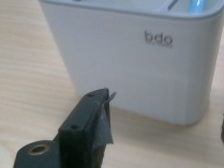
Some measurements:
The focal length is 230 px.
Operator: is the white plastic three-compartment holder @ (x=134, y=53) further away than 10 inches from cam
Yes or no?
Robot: no
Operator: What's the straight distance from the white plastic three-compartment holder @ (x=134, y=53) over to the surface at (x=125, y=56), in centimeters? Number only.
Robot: 1
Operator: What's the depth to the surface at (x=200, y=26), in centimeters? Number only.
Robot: 14
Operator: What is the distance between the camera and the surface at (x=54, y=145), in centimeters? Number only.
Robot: 7
